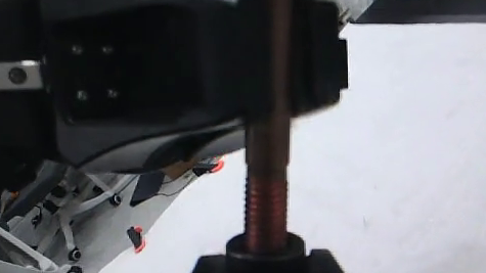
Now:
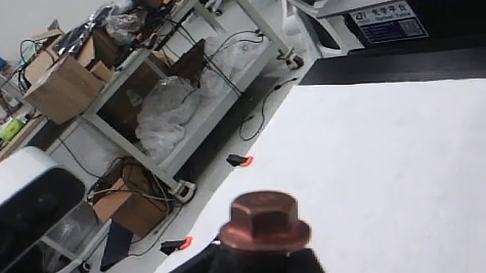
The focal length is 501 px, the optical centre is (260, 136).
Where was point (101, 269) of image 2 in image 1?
[131, 203]
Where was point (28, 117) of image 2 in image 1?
hidden
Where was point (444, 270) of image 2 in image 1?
out of view
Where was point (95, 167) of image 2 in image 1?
hidden
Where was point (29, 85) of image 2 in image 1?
hidden
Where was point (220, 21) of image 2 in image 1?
out of view
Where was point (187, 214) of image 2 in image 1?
hidden
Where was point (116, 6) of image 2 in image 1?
out of view
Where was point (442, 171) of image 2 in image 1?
out of view
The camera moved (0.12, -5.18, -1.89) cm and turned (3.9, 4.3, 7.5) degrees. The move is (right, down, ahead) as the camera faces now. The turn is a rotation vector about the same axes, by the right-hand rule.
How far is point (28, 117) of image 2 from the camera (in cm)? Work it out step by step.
Same point in image 1: hidden, so can't triangulate
Depth by eye ≈ 263.3 cm
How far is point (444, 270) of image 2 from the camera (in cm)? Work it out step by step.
Same point in image 1: out of view, so can't triangulate
Depth by eye ≈ 42.9 cm
